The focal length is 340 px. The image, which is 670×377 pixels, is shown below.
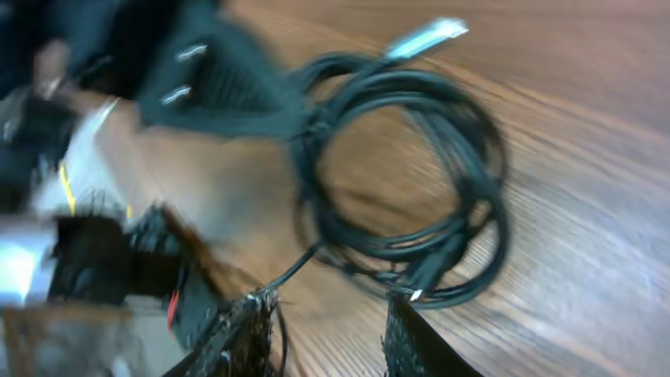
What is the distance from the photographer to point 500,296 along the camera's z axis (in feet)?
0.873

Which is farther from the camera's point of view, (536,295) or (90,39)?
(536,295)

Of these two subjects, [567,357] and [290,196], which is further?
[290,196]

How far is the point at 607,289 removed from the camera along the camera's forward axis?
23.4 centimetres

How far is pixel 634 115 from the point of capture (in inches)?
10.12

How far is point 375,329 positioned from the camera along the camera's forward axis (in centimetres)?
31.0

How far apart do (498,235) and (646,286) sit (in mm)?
94

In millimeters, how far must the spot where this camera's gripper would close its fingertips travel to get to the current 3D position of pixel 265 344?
20

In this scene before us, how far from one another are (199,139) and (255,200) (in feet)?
0.640

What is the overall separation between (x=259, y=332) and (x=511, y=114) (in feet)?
1.008

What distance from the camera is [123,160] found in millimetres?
693

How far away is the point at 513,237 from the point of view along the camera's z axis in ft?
0.901

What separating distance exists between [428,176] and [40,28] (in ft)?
1.003

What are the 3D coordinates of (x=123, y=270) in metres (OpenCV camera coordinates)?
(-0.213, 0.085, 0.343)

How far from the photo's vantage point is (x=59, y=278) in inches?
12.04

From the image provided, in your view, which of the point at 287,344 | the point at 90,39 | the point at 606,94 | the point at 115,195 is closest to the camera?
the point at 90,39

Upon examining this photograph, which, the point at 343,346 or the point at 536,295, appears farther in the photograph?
the point at 343,346

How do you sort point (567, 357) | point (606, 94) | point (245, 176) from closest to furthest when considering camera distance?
point (567, 357) < point (606, 94) < point (245, 176)

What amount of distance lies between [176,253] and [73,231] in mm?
129

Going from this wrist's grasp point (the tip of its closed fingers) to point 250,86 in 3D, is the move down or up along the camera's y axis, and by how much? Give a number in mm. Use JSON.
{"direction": "up", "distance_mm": 79}

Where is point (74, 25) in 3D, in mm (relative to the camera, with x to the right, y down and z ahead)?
(-119, -75, 155)

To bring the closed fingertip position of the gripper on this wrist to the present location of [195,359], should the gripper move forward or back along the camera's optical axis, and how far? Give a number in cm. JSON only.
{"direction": "back", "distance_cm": 3.3}

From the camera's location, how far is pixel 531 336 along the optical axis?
24.8cm

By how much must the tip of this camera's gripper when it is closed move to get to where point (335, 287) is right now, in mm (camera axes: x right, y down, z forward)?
(4, 67, 250)

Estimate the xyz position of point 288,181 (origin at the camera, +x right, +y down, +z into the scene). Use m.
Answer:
(-0.054, -0.007, 0.425)

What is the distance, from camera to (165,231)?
0.485 meters

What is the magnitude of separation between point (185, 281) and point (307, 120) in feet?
1.160
